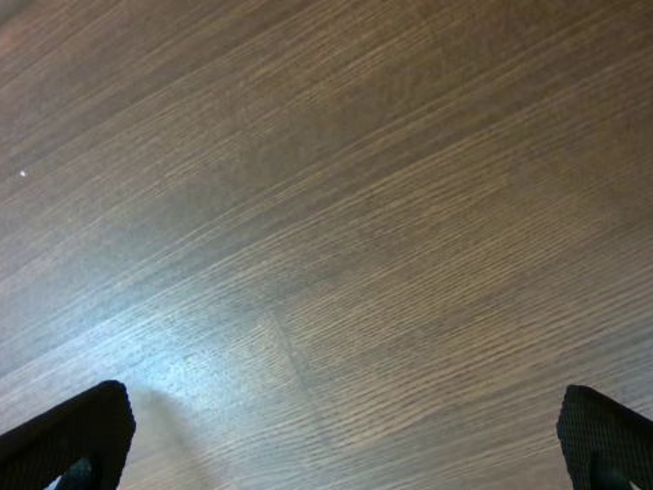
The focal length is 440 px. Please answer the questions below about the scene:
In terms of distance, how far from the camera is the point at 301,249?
0.284m

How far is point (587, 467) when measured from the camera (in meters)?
0.083

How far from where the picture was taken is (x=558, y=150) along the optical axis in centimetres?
24.4

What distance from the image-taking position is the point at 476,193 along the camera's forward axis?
0.840ft

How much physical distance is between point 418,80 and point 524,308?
0.149 meters

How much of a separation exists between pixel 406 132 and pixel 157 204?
176mm

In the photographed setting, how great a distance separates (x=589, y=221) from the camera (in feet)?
0.789

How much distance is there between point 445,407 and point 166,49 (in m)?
0.298

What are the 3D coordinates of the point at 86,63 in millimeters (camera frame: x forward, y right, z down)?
(324, -173, -131)

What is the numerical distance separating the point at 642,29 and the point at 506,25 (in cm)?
7.2

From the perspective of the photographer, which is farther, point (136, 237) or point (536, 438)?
point (136, 237)

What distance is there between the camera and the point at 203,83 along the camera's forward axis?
0.301 m

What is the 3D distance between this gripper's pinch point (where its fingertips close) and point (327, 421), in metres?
0.202

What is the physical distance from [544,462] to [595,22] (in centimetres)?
25.2

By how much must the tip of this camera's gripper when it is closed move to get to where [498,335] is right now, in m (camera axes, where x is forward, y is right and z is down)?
(0.159, 0.097, 0.019)

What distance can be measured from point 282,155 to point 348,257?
7.9 centimetres

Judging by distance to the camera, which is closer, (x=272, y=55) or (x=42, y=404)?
(x=272, y=55)

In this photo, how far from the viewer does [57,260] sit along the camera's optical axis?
13.09 inches

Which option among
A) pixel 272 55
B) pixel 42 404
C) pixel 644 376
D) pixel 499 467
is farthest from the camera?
pixel 42 404

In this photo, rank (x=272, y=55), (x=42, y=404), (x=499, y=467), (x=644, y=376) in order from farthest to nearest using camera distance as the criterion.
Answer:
(x=42, y=404) > (x=272, y=55) > (x=499, y=467) > (x=644, y=376)

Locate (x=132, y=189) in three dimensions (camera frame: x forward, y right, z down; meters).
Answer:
(0.316, -0.136, -0.039)

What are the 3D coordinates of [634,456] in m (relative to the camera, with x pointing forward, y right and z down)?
(0.069, 0.050, 0.034)

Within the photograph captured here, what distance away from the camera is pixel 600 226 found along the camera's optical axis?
23.9 centimetres

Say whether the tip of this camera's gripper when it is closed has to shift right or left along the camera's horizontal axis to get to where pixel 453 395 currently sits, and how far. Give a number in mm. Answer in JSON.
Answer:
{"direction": "right", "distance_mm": 72}

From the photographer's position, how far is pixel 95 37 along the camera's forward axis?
1.056 feet

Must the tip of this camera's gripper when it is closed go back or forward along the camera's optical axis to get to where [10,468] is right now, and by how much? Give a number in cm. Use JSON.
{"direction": "back", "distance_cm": 3.1}

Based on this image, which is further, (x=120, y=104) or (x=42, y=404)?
(x=42, y=404)
